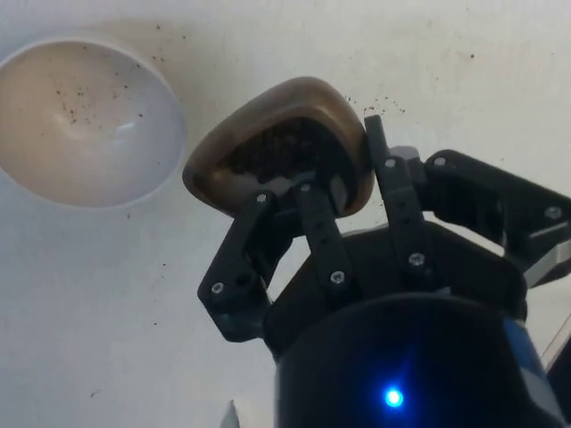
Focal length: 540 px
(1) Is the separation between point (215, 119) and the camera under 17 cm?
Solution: no
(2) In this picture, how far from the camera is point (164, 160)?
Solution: around 36.6 cm
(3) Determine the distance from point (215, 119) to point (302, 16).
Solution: around 9.6 cm
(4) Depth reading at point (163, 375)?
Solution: around 59.1 cm
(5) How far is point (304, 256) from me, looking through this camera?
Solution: around 51.1 cm
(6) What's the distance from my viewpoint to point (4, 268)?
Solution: around 45.7 cm
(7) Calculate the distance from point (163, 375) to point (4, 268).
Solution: around 21.1 cm
